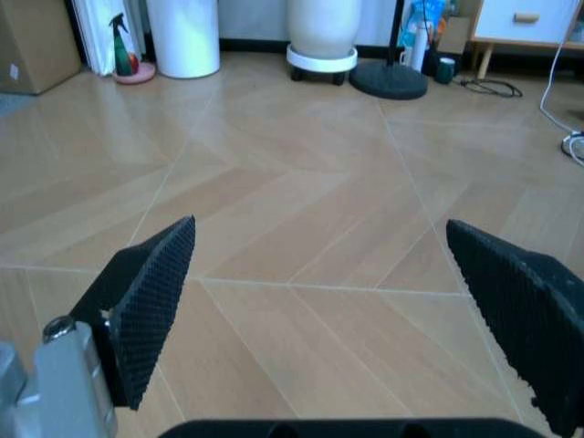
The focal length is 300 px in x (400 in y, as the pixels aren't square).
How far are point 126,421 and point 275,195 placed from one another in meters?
0.57

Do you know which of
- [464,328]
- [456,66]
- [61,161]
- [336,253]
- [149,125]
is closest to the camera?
[464,328]

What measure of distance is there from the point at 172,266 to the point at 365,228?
2.527 ft

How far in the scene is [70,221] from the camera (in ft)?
2.62

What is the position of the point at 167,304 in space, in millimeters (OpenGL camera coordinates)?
(-40, -20, -97)

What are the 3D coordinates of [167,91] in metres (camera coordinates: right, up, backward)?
(-0.608, 0.478, -1.459)

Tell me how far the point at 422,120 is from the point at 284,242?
90.6 centimetres

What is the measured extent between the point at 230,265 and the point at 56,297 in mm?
375

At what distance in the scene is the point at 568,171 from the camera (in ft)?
3.57

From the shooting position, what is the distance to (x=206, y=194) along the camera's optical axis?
904mm

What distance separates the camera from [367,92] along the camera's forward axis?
5.007ft

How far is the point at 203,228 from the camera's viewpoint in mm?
799

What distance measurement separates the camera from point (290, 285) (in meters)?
0.69

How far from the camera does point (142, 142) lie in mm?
1106

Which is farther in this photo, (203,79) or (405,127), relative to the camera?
(203,79)

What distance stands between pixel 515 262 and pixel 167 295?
11.0 centimetres

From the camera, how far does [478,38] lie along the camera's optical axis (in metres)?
1.65

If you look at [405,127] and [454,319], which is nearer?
[454,319]

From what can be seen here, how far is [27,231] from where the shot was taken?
769 mm

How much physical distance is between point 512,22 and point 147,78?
196.4 centimetres

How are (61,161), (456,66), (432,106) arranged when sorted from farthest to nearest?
(456,66) > (432,106) > (61,161)

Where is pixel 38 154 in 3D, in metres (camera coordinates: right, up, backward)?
(-0.874, 0.172, -1.021)

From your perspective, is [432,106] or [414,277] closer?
[414,277]
